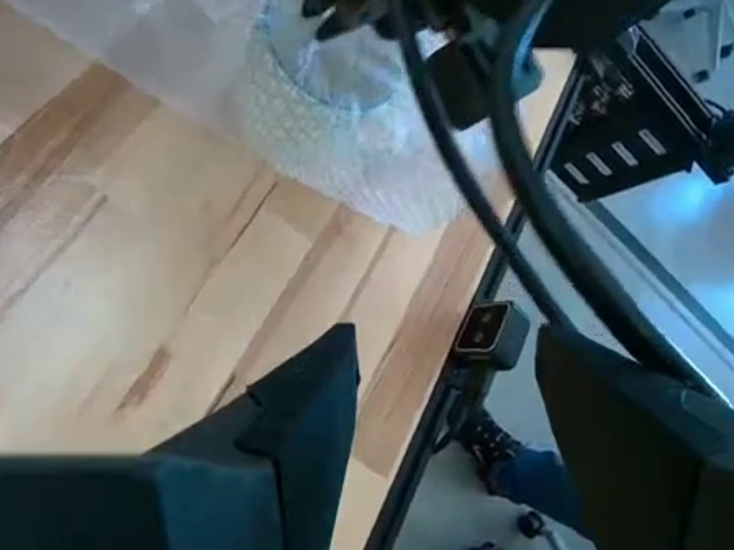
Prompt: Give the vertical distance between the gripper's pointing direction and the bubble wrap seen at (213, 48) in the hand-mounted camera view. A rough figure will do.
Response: up 7 centimetres

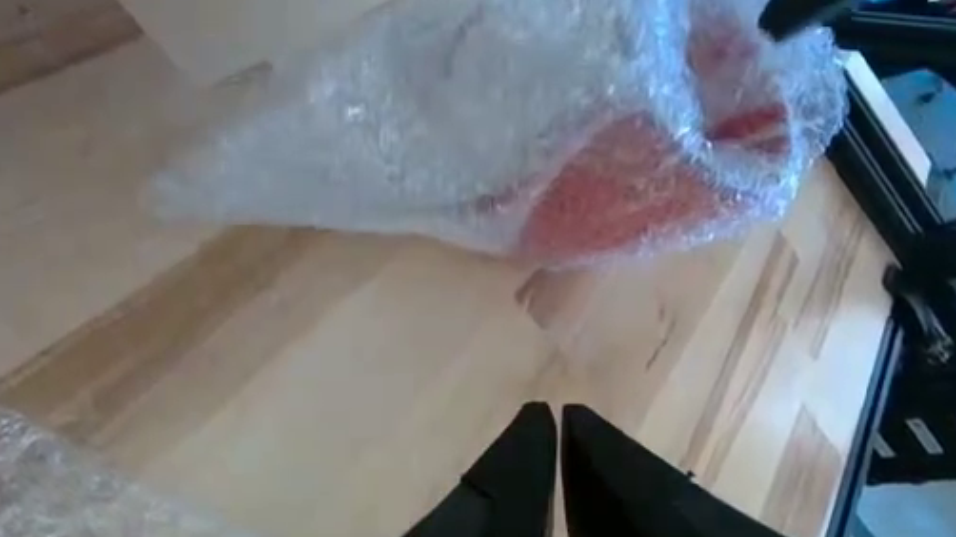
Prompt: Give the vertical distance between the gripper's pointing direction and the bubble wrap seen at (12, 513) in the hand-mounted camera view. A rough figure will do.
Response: down 5 centimetres

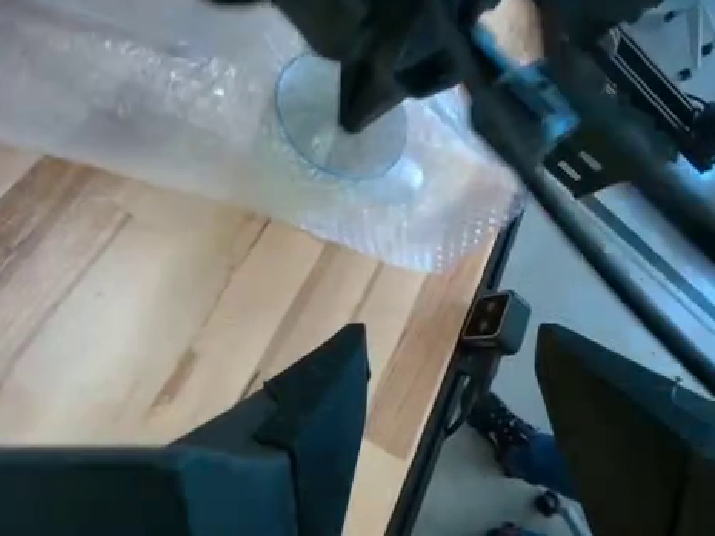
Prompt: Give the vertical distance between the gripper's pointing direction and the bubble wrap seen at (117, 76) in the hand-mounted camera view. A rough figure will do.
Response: up 6 centimetres

